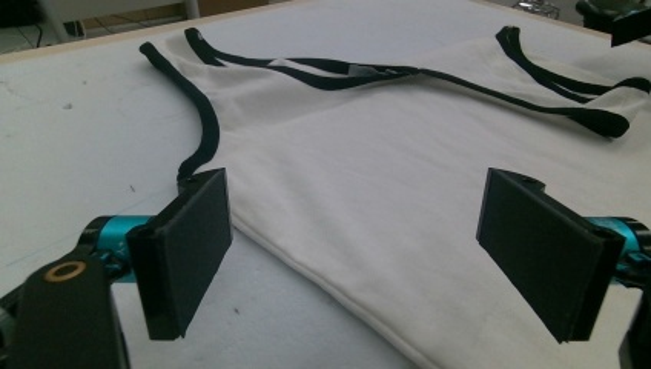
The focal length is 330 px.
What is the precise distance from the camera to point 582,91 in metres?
0.279

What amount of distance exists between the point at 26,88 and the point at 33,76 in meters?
0.019

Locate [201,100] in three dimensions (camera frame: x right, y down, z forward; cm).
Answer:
(-8.4, -5.7, 22.4)

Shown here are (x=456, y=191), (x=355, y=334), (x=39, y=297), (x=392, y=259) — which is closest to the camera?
(x=39, y=297)

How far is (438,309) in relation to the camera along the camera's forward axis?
130 millimetres

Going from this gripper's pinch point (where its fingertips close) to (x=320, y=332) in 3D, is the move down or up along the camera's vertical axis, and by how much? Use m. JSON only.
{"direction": "down", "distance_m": 0.046}

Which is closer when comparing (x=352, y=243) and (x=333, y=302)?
(x=333, y=302)

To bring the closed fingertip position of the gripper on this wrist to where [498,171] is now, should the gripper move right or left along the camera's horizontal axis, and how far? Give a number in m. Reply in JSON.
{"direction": "right", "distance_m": 0.040}

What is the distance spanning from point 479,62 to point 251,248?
30.4 centimetres

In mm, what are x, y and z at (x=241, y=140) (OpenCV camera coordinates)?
(-51, -27, 202)

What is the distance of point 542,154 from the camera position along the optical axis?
0.215 m

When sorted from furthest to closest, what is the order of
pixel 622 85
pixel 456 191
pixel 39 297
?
pixel 622 85 > pixel 456 191 > pixel 39 297

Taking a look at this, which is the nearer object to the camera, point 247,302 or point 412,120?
point 247,302

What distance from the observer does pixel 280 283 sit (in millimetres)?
133

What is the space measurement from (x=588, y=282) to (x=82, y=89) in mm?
292

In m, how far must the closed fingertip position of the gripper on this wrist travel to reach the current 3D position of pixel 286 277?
0.045

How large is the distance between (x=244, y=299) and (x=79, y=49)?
283 millimetres

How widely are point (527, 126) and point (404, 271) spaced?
0.168 meters

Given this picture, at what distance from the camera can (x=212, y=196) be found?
0.090 m

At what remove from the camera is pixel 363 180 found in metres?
0.183

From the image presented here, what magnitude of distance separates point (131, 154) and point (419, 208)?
160mm

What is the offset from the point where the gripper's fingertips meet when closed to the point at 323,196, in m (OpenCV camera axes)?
(-0.011, -0.002, 0.058)

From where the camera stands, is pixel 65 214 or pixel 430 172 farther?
pixel 430 172

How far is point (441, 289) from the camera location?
0.447 feet

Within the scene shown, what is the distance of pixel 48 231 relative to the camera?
0.143 metres

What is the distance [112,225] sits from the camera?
0.246ft

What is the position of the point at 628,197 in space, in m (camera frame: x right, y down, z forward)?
(0.173, 0.007, 0.188)
